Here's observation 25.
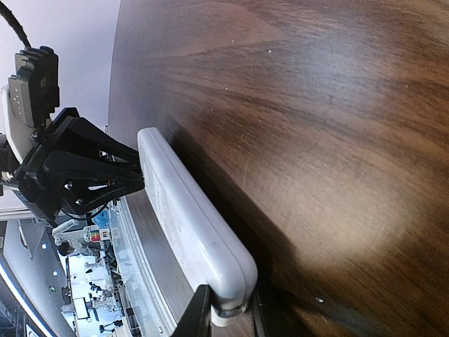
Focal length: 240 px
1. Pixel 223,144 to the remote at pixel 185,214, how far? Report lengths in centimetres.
Approx. 3.6 centimetres.
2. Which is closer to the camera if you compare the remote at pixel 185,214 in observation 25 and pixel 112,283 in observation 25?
The remote at pixel 185,214 in observation 25.
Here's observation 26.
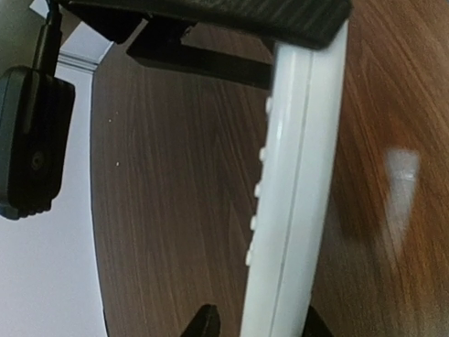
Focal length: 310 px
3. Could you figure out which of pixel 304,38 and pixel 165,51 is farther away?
Pixel 165,51.
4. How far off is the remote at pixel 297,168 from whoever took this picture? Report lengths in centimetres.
Approx. 6.7 centimetres.
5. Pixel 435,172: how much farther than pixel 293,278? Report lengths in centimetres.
Approx. 11.1 centimetres.
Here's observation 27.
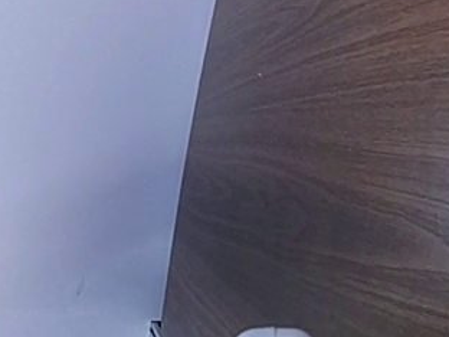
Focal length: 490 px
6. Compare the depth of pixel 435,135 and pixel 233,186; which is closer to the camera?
Pixel 435,135.
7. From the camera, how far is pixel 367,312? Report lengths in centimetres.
Approx. 29.1 centimetres.
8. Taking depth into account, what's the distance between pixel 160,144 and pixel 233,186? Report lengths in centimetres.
Approx. 31.1 centimetres.
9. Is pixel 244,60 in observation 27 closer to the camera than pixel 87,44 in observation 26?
Yes.
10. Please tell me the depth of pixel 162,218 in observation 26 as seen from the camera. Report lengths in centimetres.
Approx. 41.5 centimetres.
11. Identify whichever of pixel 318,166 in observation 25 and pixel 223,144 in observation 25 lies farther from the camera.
Pixel 223,144 in observation 25.
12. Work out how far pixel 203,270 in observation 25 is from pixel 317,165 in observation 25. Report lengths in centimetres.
Approx. 5.7 centimetres.
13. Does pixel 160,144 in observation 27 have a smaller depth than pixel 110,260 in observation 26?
No.
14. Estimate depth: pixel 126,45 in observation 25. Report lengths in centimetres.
Approx. 33.5 centimetres.
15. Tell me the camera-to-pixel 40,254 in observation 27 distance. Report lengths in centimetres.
Approx. 78.8 centimetres.
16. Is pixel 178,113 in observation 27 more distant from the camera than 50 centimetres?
Yes.
